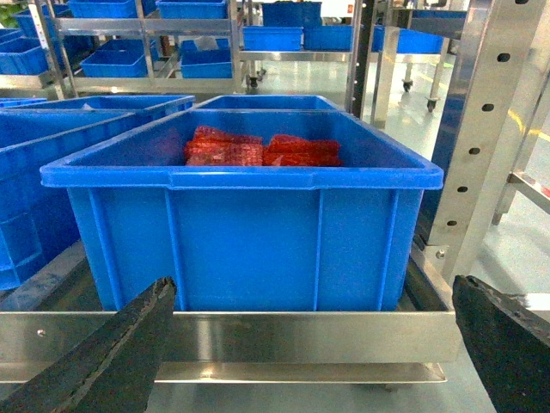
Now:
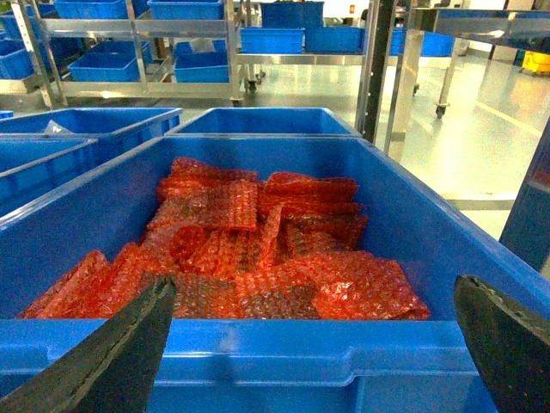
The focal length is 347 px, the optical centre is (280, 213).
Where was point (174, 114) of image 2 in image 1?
[188, 100]
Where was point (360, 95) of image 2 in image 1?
[348, 82]
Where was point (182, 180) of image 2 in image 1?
[204, 142]
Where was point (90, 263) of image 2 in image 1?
hidden
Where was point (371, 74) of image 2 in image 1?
[357, 64]
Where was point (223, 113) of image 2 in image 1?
[231, 99]
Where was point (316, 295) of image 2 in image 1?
hidden
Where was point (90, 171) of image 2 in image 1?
[144, 125]
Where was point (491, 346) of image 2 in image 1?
on the gripper
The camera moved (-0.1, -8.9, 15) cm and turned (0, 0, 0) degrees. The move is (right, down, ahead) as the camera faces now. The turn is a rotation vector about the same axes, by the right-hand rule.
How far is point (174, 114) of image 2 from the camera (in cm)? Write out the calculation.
In image 1: (188, 100)
Lens distortion: small
With the camera's turn undone = (188, 100) rotated by (0, 0, 0) degrees = (188, 100)
Parallax in x = 188 − 174 = 14 px
Pixels from centre = 188 − 280 = -92 px
Depth = (focal length × move right − pixels from centre × move ahead) ÷ parallax = (347 × (-0.1) − (-92) × 15) ÷ 14 = (-34.7 − (-1380)) ÷ 14 = 1345.3 ÷ 14 = 96.1 cm
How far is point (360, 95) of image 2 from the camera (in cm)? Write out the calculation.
In image 1: (348, 82)
Lens distortion: small
With the camera's turn undone = (348, 82) rotated by (0, 0, 0) degrees = (348, 82)
Parallax in y = 82 − 95 = -13 px
Pixels from centre = 82 − 213 = -131 px
Depth = (focal length × move down − pixels from centre × move ahead) ÷ parallax = (347 × (-8.9) − (-131) × 15) ÷ (-13) = (-3088.3 − (-1965)) ÷ (-13) = -1123.3 ÷ (-13) = 86.4 cm
